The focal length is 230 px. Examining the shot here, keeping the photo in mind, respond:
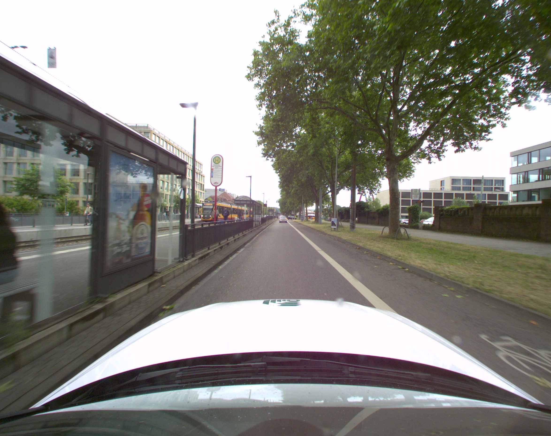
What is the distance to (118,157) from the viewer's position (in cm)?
354

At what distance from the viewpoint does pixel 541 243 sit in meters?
12.6

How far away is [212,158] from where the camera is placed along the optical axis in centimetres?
978

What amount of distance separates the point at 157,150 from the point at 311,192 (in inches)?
1770

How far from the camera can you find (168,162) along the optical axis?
5033 mm

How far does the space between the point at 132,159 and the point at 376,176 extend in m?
31.9

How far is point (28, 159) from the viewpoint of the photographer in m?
47.2

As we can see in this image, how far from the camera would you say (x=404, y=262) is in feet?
22.0

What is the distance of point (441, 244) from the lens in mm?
11554

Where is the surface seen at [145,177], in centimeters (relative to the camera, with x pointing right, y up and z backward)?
(-241, 74, -422)

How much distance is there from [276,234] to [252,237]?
13.6ft

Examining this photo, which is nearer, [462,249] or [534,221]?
[462,249]

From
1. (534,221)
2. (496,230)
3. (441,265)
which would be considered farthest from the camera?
(496,230)

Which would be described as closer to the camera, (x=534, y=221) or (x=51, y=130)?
(x=51, y=130)

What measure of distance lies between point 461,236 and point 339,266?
51.4 ft

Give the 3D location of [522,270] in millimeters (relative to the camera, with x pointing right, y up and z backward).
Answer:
(6443, -1342, -5905)

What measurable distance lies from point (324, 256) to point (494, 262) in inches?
204

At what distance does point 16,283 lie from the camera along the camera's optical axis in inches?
99.1

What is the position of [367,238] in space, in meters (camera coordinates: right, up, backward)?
(5.71, -1.24, -14.06)

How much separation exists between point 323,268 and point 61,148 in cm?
598

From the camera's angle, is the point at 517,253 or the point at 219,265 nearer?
the point at 219,265

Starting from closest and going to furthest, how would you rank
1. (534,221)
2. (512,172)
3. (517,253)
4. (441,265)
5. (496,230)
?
(441,265)
(517,253)
(534,221)
(496,230)
(512,172)

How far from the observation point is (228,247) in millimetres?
10171
